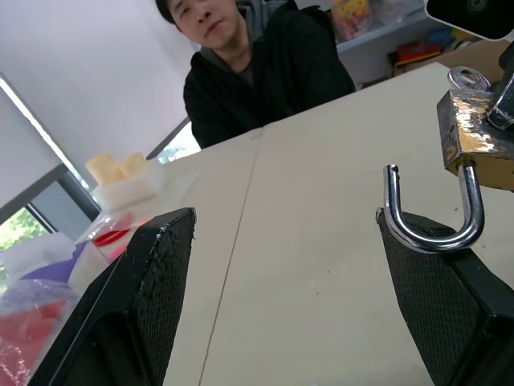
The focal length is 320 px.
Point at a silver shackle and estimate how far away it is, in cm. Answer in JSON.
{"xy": [434, 244], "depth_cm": 6.8}
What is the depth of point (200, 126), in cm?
89.3
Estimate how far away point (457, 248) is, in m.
0.066
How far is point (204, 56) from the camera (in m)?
0.870
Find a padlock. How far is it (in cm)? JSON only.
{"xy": [475, 150], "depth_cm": 7.2}
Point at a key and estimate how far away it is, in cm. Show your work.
Location: (470, 78)
Opposite edges: (448, 76), (489, 81)
Size in the image = sqrt((489 - 448)**2 + (81 - 76)**2) = 41 px
True size ~ 1.2 cm
Distance from the camera = focal length * true size / size in the image = 320 * 1.2 / 41 = 9.4 cm
